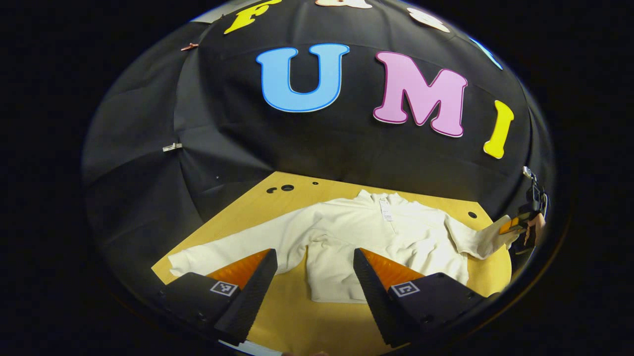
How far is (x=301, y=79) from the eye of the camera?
1.424 feet

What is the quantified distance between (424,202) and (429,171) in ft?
0.492

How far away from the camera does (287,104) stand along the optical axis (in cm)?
50.0

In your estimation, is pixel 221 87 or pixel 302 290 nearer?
pixel 302 290

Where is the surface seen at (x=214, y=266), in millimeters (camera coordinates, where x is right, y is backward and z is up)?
(-247, -271, -233)

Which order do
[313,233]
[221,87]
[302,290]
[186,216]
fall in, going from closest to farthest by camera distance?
[302,290], [313,233], [221,87], [186,216]

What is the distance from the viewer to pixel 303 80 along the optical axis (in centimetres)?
43.4

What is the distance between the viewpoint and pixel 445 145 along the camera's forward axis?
42.2 centimetres

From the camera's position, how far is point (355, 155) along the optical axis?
589 mm

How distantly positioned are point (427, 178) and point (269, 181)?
2.302 feet

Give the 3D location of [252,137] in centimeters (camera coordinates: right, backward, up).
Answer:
(-29.5, -66.6, 23.0)

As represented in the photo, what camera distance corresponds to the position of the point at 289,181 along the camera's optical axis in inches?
28.37

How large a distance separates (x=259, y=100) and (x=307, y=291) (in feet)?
2.348

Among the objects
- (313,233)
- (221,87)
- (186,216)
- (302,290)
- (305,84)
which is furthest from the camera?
(186,216)

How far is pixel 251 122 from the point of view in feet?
2.017

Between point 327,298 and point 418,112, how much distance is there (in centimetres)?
61.5

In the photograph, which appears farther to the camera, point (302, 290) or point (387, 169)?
point (387, 169)

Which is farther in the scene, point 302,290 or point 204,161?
point 204,161

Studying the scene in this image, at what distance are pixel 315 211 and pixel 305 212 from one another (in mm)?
36

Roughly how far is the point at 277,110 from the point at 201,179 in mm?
548

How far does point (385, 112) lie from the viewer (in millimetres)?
436

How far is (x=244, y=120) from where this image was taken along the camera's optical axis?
2.017 feet

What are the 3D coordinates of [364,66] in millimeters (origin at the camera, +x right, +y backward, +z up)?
(149, -353, 411)
